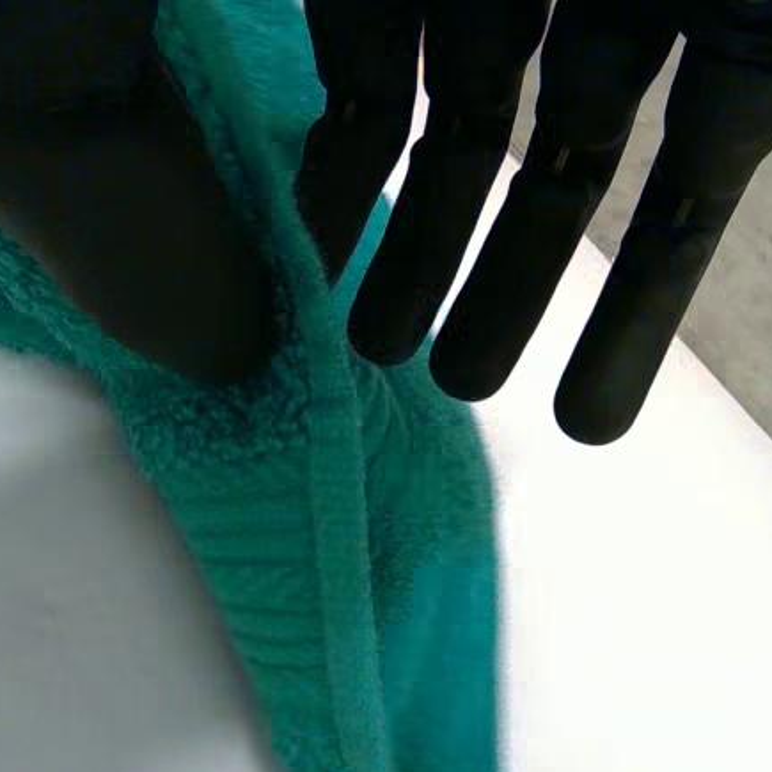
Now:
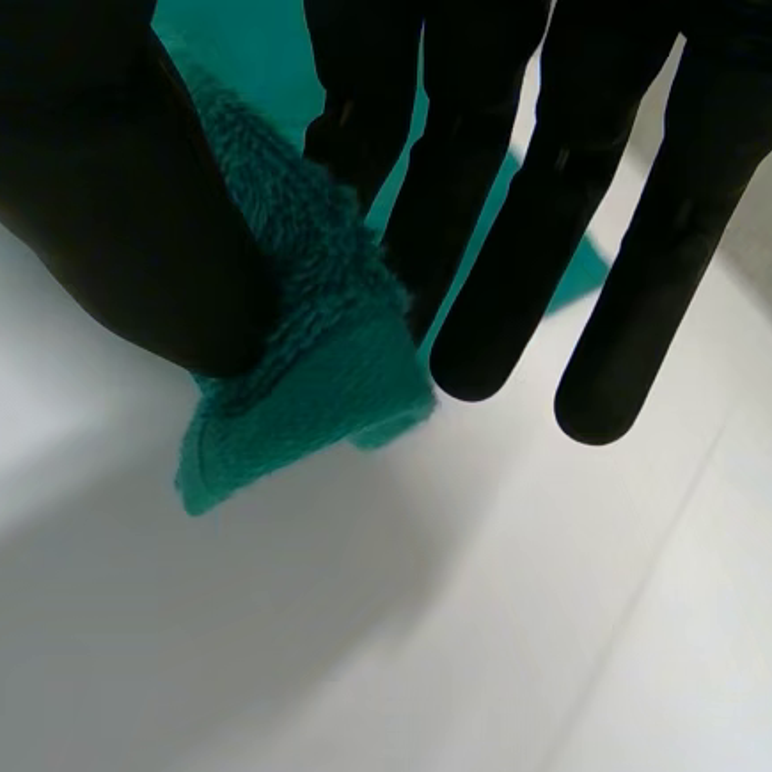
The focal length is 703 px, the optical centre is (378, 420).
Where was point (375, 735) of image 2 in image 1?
out of view
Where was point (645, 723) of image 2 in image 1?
out of view
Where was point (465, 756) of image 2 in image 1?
out of view
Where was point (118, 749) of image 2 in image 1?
out of view
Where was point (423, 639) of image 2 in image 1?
out of view
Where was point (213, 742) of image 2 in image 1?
out of view
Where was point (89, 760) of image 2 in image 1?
out of view
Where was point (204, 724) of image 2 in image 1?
out of view
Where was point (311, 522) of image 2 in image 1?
out of view
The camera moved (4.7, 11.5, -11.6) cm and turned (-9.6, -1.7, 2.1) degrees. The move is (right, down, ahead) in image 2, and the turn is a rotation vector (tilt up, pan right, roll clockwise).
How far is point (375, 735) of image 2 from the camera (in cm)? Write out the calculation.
Same point in image 1: out of view, so can't triangulate
Estimated depth ≈ 18.6 cm
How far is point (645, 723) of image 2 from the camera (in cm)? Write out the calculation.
Same point in image 1: out of view, so can't triangulate
Estimated depth ≈ 24.5 cm
